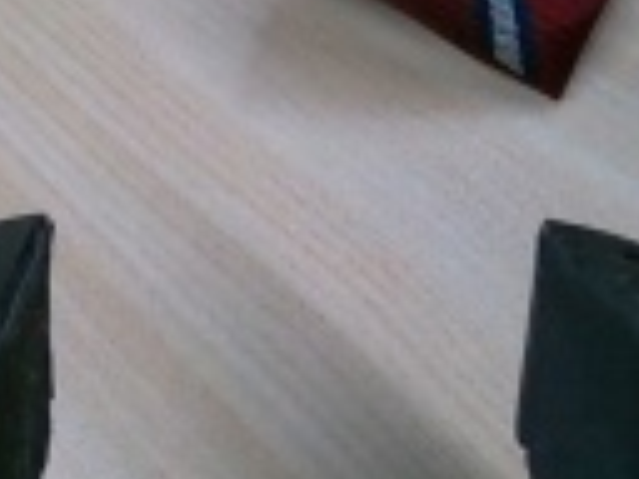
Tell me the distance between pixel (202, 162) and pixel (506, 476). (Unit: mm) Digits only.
61
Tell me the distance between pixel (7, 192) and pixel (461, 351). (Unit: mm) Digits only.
71
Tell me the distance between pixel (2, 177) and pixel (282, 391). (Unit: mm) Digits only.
56
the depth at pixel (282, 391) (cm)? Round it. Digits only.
14
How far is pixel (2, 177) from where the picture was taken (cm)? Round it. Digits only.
16
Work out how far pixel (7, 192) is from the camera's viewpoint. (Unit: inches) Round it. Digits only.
6
